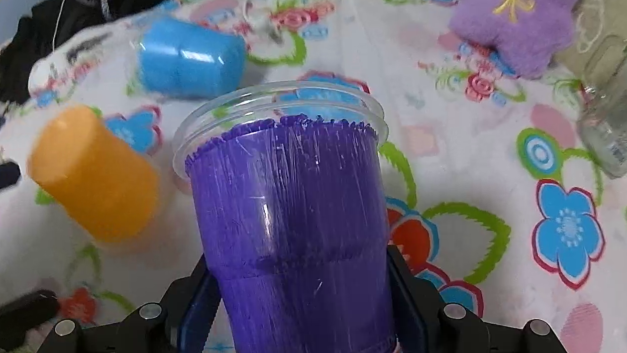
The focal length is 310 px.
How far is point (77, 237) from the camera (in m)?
0.183
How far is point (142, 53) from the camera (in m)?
0.195
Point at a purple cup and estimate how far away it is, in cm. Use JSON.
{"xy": [289, 231], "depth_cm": 7.4}
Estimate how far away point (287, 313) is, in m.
0.072
